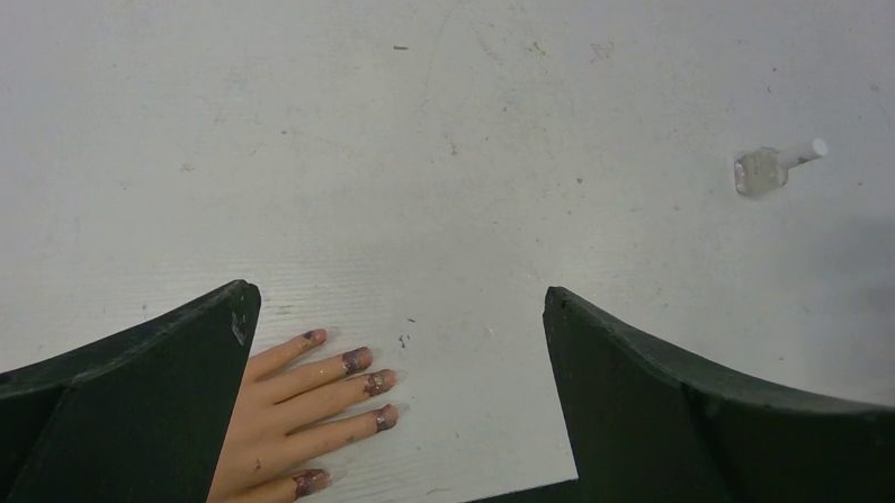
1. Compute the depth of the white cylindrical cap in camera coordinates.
~40.4 cm
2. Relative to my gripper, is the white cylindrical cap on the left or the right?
right
